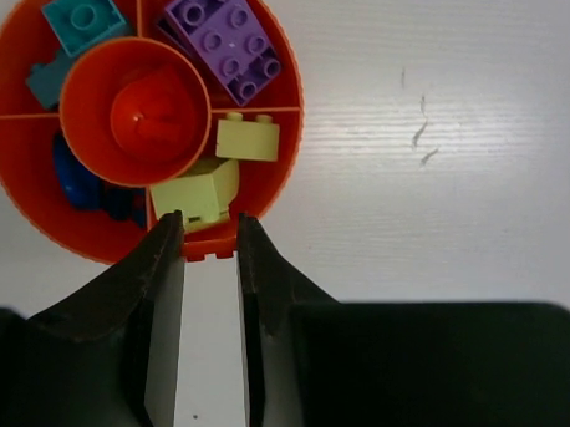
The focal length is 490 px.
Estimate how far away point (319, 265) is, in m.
0.335
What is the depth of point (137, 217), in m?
0.279
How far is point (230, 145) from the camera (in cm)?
24.7
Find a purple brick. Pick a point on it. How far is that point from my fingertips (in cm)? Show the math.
Where the fingertips would meet: at (211, 224), depth ≈ 14.9 cm
Purple brick: at (213, 20), depth ≈ 21.4 cm
Ahead = object depth − fingertip depth = 21.4 − 14.9 = 6.5 cm
Right of the fingertips ≈ -0.2 cm
Down from the fingertips ≈ -8.1 cm
Total distance = √(ahead² + right² + down²) = √(6.5² + (-0.2)² + (-8.1)²) = 10.4 cm
